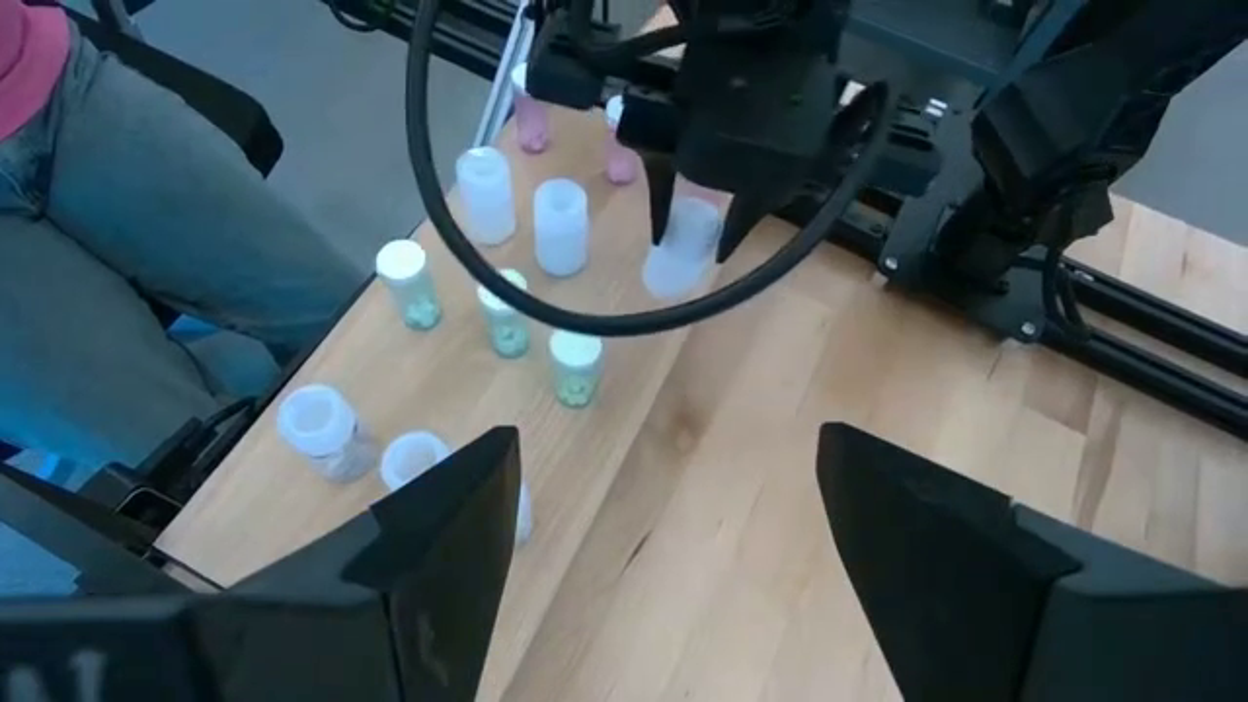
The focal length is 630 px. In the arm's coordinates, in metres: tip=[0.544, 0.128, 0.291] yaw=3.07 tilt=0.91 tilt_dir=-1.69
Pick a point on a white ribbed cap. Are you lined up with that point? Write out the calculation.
White ribbed cap: at (314, 412)
Spot straight below the gripper: (616, 644)
Error right in the image: about -0.158 m
Error up in the image: about 0.093 m
Image right, in the arm's axes = (cos(yaw), sin(yaw)) = (cos(3.07), sin(3.07)) = (-0.997, 0.072)
Image up, in the arm's axes = (-sin(yaw), cos(yaw)) = (-0.072, -0.997)
Move = error right * image right + error up * image up = -0.158 * (-0.997, 0.072) + 0.093 * (-0.072, -0.997) = (0.151, -0.104) m
Target = tip + move = (0.544, 0.128) + (0.151, -0.104) = (0.695, 0.024) m
Distance to move = sqrt(0.151^2 + (-0.104)^2) = 0.183 m
Lined up (within 0.02 m)? 0.183 >= 0.02, so no
